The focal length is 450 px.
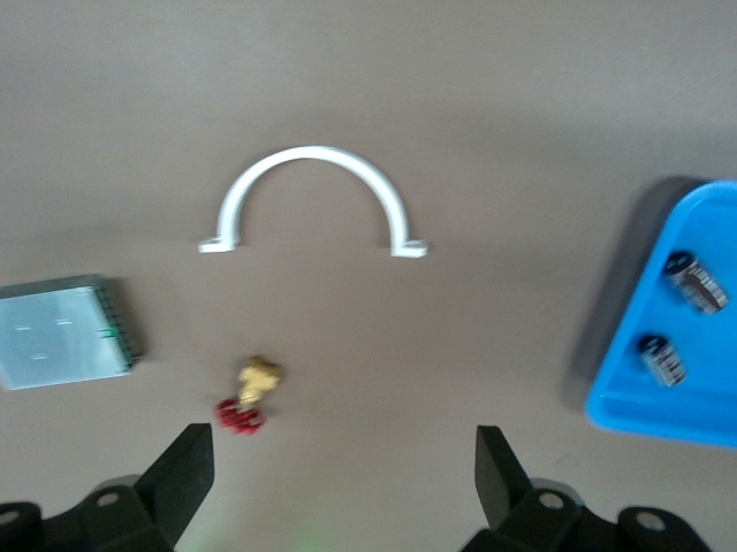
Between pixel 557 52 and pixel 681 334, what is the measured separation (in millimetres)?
309

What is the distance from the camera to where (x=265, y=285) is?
0.437 m

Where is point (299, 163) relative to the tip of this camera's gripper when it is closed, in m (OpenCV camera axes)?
(-0.053, -0.165, 0.225)

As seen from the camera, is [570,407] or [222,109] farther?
[570,407]

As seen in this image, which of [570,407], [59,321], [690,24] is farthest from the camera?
[570,407]

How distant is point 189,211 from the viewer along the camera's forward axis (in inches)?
16.06

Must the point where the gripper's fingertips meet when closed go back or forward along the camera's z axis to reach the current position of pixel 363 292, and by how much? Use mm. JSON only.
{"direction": "forward", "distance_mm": 274}

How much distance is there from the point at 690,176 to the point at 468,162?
198 mm

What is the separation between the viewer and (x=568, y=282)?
0.433 metres

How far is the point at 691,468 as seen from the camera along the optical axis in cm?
52.7

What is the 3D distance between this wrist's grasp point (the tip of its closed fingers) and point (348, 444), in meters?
0.375

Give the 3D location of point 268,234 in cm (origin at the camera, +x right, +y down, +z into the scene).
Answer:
(-9.6, -4.4, 41.5)

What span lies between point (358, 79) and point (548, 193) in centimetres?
19.3

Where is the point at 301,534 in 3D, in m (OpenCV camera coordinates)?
(-0.093, 0.331, 0.579)

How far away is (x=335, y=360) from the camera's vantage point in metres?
0.471

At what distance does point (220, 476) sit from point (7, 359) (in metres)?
0.260

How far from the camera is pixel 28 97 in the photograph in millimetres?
370

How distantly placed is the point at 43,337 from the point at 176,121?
9.61 inches

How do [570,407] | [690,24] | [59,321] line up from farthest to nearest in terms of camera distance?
[570,407] → [59,321] → [690,24]

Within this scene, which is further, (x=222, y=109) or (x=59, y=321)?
(x=59, y=321)

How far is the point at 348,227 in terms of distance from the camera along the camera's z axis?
1.351 ft

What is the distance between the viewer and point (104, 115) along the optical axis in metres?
0.375

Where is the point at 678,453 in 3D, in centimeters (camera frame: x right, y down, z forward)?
(35.9, 20.3, 51.8)

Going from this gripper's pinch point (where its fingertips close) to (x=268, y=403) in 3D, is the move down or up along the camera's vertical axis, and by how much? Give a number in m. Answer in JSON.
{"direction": "down", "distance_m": 0.073}

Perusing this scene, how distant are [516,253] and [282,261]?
0.222 meters

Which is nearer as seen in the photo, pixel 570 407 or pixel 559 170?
pixel 559 170

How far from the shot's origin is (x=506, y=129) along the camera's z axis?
0.376 metres
